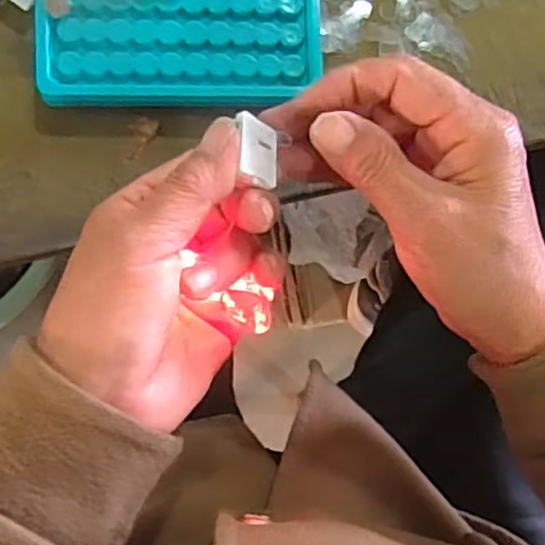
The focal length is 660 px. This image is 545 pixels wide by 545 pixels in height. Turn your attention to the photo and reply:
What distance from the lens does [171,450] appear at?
0.252 meters

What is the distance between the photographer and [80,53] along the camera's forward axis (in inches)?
12.37

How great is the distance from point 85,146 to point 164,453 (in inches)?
6.17

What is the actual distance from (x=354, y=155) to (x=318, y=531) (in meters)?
0.142

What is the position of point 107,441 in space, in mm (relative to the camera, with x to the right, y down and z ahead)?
(-57, 58, 230)

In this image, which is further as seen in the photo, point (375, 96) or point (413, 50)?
point (413, 50)

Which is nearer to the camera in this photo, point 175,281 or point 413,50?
point 175,281

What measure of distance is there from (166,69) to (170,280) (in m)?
0.126

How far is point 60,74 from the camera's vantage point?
31.2cm

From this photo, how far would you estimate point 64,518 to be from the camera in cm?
23.3

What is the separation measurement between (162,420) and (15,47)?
198mm

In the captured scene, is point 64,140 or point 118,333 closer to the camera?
point 118,333

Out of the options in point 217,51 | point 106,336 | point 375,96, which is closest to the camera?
point 106,336

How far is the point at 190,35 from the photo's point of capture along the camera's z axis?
1.044 ft

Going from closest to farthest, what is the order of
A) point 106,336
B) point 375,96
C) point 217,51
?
point 106,336 < point 375,96 < point 217,51

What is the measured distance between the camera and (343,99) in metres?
0.253

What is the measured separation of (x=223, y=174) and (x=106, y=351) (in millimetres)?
76

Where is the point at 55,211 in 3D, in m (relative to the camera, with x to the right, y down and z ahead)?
(-0.101, -0.028, 0.317)

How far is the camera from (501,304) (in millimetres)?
243

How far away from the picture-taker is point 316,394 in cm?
38.5

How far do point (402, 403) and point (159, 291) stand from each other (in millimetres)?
256

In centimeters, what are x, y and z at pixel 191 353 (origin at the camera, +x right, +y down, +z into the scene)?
(-3.2, 3.2, 26.4)

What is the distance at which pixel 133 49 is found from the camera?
316 mm
